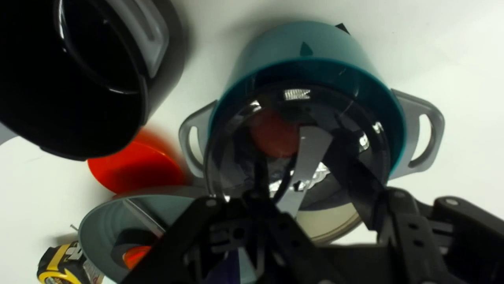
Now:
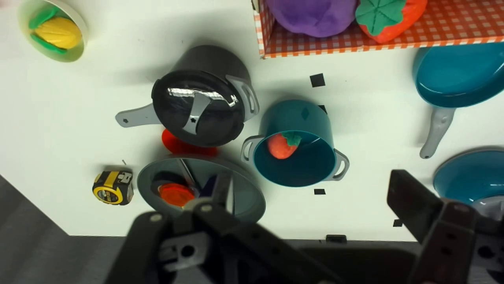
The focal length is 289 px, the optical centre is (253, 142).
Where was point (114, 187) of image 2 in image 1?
[61, 270]
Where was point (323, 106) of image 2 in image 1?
[341, 26]
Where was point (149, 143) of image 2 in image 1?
[90, 189]
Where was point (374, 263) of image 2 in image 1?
on the gripper
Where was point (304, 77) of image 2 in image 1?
out of view
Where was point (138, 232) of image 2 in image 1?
on the gripper
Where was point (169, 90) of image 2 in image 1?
out of view
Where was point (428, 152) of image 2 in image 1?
out of view
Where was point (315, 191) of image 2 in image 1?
hidden
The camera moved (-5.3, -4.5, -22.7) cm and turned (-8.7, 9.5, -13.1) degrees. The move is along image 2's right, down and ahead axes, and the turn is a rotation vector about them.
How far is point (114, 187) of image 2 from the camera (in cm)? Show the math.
Same point in image 1: (61, 270)
Lens distortion: small
Without the rotation = (61, 270) rotated by (8.7, -9.5, 13.1) degrees = (-28, 179)
Shift in x = -28 - 114 = -142 px
Pixels from centre = -28 - 253 = -281 px
Depth = (focal length * move right - pixels from centre * move ahead) / shift = (289 * (-5.3) - (-281) * (-22.7)) / (-142) = (-1531.7 - 6378.7) / (-142) = -7910.4 / (-142) = 55.7 cm
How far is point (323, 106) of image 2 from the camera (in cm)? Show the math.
Same point in image 1: (341, 26)
Lens distortion: small
Without the rotation = (341, 26) rotated by (8.7, -9.5, 13.1) degrees = (325, -3)
Shift in y = -3 - 106 = -109 px
Pixels from centre = -3 - 142 = -145 px
Depth = (focal length * move down - pixels from centre * move ahead) / shift = (289 * (-4.5) - (-145) * (-22.7)) / (-109) = (-1300.5 - 3291.5) / (-109) = -4592 / (-109) = 42.1 cm
